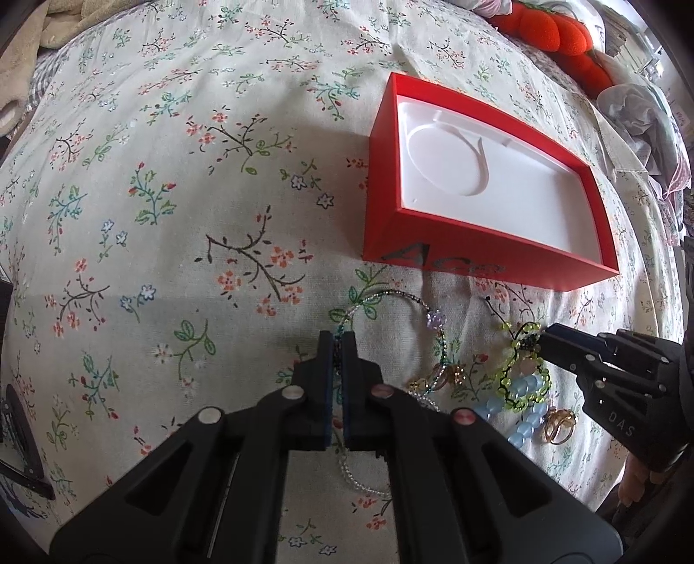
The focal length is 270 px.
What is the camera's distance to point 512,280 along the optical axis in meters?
0.145

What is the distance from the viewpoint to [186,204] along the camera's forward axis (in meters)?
0.128

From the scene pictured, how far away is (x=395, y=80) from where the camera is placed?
0.110 m

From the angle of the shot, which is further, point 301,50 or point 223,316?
point 301,50

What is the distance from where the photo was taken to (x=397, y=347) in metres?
0.132

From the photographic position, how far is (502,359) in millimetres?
132

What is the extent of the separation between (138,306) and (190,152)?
0.098 meters

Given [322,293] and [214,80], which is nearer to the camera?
[322,293]

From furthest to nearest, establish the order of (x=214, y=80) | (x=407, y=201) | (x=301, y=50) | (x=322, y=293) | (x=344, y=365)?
(x=301, y=50) > (x=214, y=80) > (x=322, y=293) > (x=407, y=201) > (x=344, y=365)

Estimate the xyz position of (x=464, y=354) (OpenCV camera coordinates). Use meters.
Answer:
(0.075, 0.047, 0.137)

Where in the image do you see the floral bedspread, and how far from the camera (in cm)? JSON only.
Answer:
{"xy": [173, 195], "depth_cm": 13.0}

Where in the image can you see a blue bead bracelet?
(525,408)

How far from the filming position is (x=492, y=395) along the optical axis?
0.128m

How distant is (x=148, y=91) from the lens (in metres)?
0.148

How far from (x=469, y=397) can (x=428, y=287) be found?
0.233 feet

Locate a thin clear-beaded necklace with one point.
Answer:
(386,292)

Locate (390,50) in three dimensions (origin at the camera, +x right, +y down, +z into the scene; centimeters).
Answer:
(6.2, -25.4, 22.2)

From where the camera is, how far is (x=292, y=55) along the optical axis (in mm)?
199

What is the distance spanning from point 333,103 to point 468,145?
3.83 inches

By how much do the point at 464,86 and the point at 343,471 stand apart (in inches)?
14.14

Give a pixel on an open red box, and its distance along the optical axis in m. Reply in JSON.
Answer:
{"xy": [438, 256], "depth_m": 0.123}
